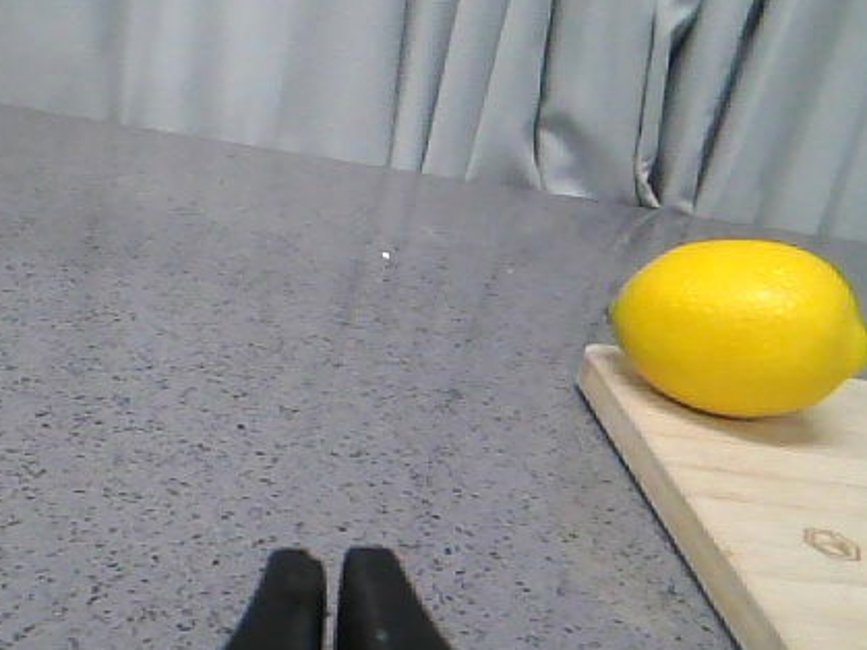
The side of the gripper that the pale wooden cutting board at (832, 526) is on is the right.
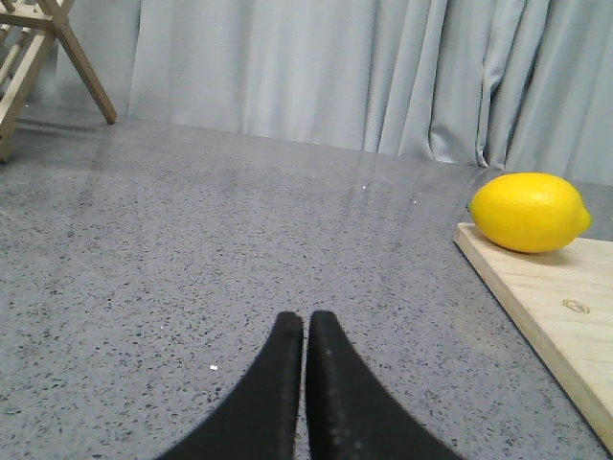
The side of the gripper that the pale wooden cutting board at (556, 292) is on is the right.
